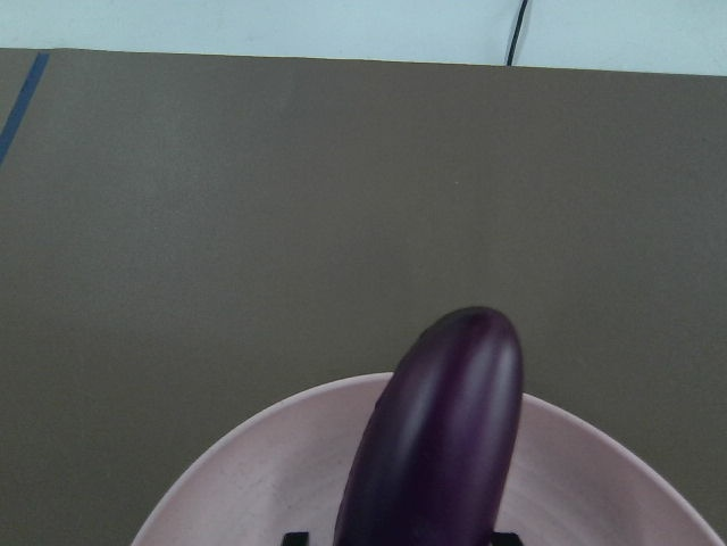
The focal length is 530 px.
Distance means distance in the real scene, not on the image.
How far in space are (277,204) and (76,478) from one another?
0.160 m

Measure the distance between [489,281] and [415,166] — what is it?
0.238ft

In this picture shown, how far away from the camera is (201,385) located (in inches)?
9.73

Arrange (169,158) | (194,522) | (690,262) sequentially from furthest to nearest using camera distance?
(169,158) → (690,262) → (194,522)

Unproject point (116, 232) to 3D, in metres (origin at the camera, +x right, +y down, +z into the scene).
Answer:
(-0.135, -0.023, 0.287)

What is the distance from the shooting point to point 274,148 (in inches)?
11.44

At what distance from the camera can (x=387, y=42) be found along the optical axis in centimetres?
32.8

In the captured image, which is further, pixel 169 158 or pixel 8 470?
pixel 169 158

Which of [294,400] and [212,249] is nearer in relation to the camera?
[294,400]

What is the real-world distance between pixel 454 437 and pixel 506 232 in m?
0.106

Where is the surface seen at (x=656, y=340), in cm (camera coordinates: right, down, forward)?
(12.3, 2.8, 22.2)

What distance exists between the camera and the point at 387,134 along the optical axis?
0.923 ft

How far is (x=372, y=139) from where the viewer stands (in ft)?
0.925

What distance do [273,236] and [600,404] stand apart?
17.0cm

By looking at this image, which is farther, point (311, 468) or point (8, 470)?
point (8, 470)

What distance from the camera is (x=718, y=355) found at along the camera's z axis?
8.50 inches

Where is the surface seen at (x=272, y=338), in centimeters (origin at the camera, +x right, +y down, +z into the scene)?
(-4.3, 3.0, 25.1)

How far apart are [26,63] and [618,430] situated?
41.5cm

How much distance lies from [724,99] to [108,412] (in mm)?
335

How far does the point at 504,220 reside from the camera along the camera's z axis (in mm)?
253

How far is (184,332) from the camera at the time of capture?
0.848 feet

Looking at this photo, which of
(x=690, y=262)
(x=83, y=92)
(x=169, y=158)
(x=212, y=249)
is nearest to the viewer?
(x=690, y=262)

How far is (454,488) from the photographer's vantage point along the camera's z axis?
17.8 centimetres
